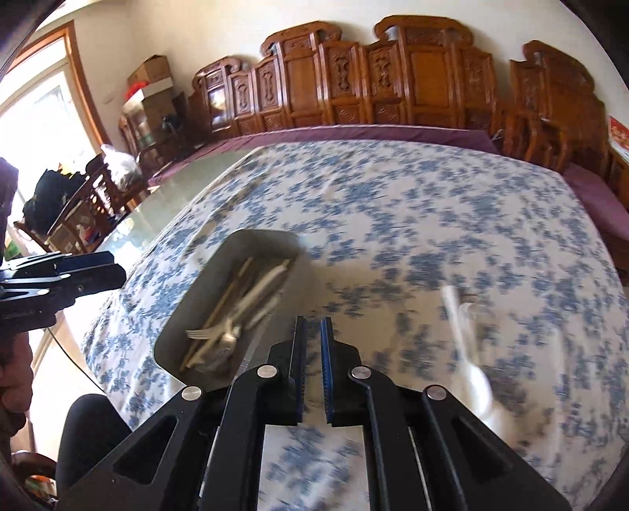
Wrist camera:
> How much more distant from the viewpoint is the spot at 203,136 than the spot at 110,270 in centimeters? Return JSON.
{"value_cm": 148.2}
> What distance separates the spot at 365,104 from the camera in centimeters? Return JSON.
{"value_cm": 105.0}
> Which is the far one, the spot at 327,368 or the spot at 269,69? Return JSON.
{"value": "spot at 269,69"}
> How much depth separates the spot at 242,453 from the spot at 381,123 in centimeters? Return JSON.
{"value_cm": 104.3}
